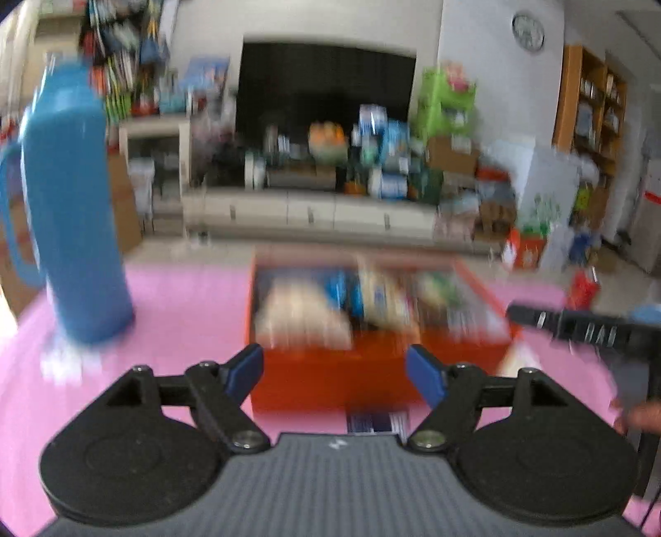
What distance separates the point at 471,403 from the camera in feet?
0.24

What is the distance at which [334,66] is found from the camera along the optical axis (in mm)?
1459

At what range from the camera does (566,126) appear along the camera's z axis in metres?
1.85

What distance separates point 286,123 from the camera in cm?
160.9

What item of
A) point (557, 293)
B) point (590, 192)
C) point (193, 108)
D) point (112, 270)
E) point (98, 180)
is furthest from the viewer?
point (590, 192)

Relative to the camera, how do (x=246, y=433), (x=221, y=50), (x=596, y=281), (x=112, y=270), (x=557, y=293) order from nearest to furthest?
(x=246, y=433), (x=112, y=270), (x=596, y=281), (x=557, y=293), (x=221, y=50)

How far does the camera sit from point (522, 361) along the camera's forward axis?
39.7cm

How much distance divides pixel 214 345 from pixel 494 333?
346 millimetres

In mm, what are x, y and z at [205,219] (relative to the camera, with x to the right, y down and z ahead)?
(-719, -282, 1500)

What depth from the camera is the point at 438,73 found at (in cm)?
154.0

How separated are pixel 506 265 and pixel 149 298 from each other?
6.210 ft

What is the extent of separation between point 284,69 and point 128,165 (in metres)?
1.04

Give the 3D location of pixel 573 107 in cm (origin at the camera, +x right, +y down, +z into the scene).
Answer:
(196.7, -140.4, 173.9)

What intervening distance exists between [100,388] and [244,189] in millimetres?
1363

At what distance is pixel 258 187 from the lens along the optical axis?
150.5 centimetres

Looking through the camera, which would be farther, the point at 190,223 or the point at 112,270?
the point at 190,223

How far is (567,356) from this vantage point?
412 millimetres

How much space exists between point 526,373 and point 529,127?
266.7 cm

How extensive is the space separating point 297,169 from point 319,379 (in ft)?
4.92

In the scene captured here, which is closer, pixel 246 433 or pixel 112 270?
pixel 246 433

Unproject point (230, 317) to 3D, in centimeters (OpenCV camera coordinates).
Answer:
(-15.9, 6.5, 42.0)

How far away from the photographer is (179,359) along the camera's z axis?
0.33 meters

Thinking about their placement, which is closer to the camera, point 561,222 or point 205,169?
point 205,169
